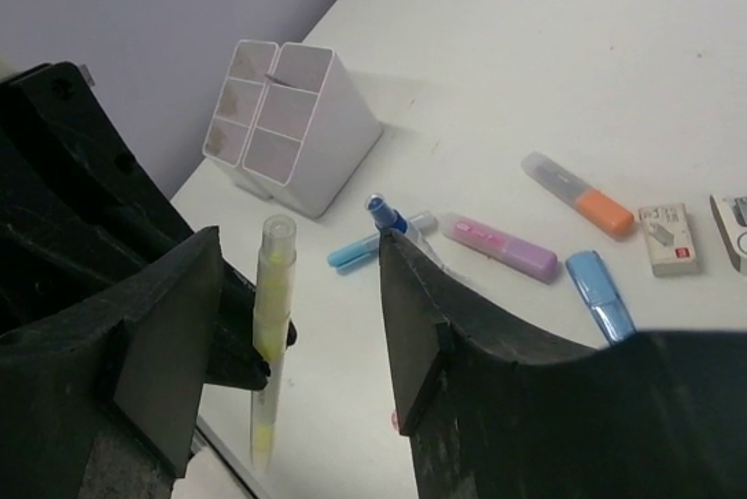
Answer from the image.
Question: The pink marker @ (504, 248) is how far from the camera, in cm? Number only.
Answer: 47.1

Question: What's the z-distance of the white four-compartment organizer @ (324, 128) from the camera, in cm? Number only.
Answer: 59.9

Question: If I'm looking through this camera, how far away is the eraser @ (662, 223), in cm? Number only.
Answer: 41.4

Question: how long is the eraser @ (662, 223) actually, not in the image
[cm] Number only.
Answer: 5.6

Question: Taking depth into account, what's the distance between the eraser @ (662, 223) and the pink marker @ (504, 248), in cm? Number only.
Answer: 12.2

